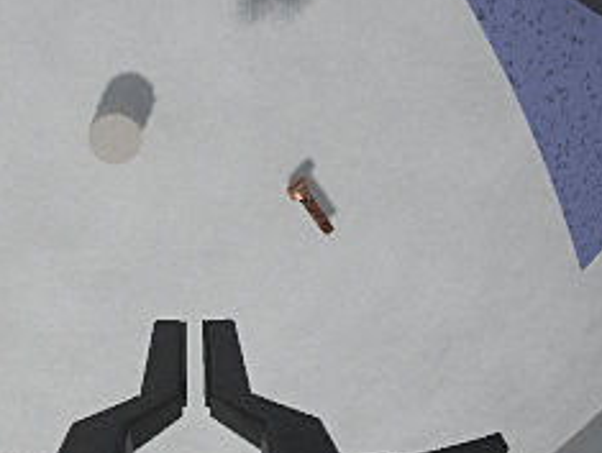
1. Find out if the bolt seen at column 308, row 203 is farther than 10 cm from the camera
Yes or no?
yes
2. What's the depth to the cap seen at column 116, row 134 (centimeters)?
17.5 cm
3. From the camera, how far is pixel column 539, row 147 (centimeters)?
27.0 cm
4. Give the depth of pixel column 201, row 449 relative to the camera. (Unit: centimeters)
31.8 cm
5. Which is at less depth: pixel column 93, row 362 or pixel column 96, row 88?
pixel column 96, row 88
